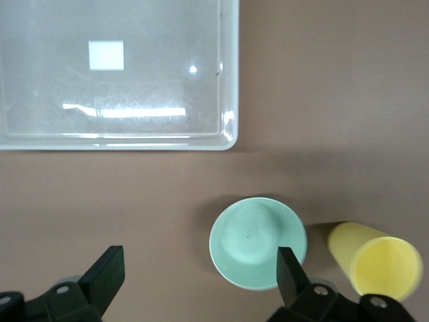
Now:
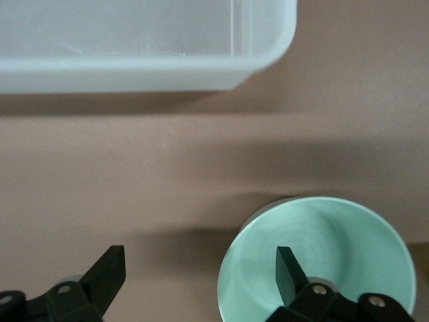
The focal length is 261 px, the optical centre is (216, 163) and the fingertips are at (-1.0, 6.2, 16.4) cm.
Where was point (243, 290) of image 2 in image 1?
[222, 245]
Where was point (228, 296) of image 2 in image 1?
[214, 248]
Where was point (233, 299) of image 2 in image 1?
[217, 250]
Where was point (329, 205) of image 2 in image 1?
[269, 202]
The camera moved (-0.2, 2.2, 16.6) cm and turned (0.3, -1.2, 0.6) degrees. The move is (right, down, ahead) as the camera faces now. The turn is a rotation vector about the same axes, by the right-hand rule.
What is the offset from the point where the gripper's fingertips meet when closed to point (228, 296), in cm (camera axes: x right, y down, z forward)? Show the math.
Match in image 1: (214, 248)
Lens distortion: small
With the camera's turn undone = (214, 248) rotated by (-0.3, 1.2, -0.6) degrees = (220, 250)
Parallax in y = 250 − 296 = -46 px
Pixels from centre = 250 − 163 = 87 px
Depth = (focal length × move down − pixels from centre × move ahead) / parallax = (261 × 2.2 − 87 × 16.6) / (-46) = (574.2 − 1444.2) / (-46) = -870 / (-46) = 18.9 cm
Right of the camera = (x − centre x) × depth / focal length = (228 − 216) × 18.9 / 261 = 0.9 cm
Down from the camera = (y − centre y) × depth / focal length = (296 − 163) × 18.9 / 261 = 9.6 cm
Offset = (right, down, depth) − fingertips = (0.9, 9.6, 18.9) − (-1.0, 6.2, 16.4) = (1.9, 3.4, 2.5) cm
Between the fingers? no
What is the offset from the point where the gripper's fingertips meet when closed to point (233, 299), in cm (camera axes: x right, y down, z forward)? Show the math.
Match in image 1: (217, 250)
Lens distortion: small
With the camera's turn undone = (217, 250) rotated by (-0.3, 1.2, -0.6) degrees = (223, 252)
Parallax in y = 252 − 299 = -47 px
Pixels from centre = 252 − 163 = 89 px
Depth = (focal length × move down − pixels from centre × move ahead) / parallax = (261 × 2.2 − 89 × 16.6) / (-47) = (574.2 − 1477.4) / (-47) = -903.2 / (-47) = 19.2 cm
Right of the camera = (x − centre x) × depth / focal length = (233 − 216) × 19.2 / 261 = 1.3 cm
Down from the camera = (y − centre y) × depth / focal length = (299 − 163) × 19.2 / 261 = 10.0 cm
Offset = (right, down, depth) − fingertips = (1.3, 10.0, 19.2) − (-1.0, 6.2, 16.4) = (2.3, 3.8, 2.8) cm
Between the fingers? no
